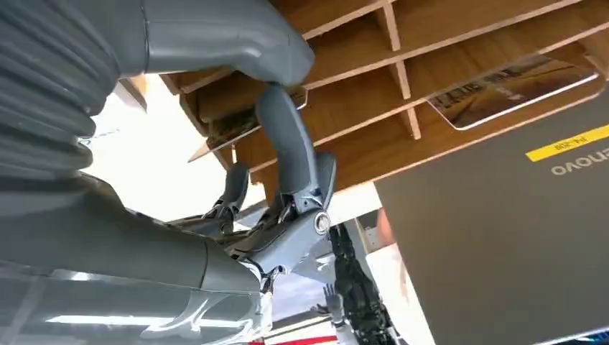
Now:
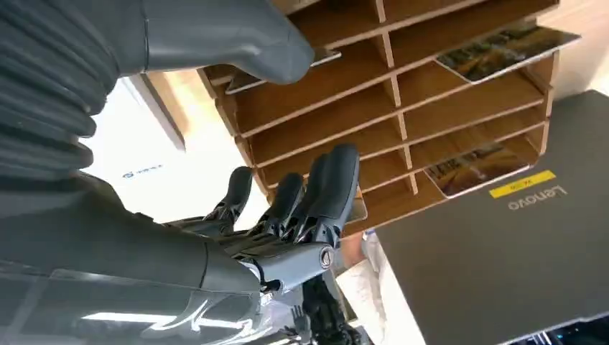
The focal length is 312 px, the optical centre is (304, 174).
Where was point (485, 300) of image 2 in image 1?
[514, 288]
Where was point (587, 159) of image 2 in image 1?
out of view
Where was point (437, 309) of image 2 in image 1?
[451, 296]
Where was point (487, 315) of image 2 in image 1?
[516, 306]
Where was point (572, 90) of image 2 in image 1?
out of view
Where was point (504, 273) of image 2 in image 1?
[541, 254]
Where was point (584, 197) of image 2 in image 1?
out of view
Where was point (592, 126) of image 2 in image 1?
out of view
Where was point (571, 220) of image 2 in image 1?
out of view
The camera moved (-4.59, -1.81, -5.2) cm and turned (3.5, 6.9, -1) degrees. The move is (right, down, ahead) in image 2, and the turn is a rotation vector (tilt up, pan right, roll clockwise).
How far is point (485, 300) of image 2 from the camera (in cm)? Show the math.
Match in image 1: (514, 288)
Lens distortion: small
With the camera's turn undone = (514, 288) rotated by (-3.5, -6.9, 1) degrees = (465, 305)
Parallax in x = 465 − 485 = -20 px
Pixels from centre = 465 − 304 = 161 px
Depth = (focal length × move right − pixels from centre × move ahead) ÷ parallax = (312 × (-4.59) − 161 × (-5.2)) ÷ (-20) = (-1432.08 − (-837.2)) ÷ (-20) = -594.88 ÷ (-20) = 29.7 cm
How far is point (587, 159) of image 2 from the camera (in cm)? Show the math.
Match in image 1: out of view, so can't triangulate
Depth ≈ 35.4 cm
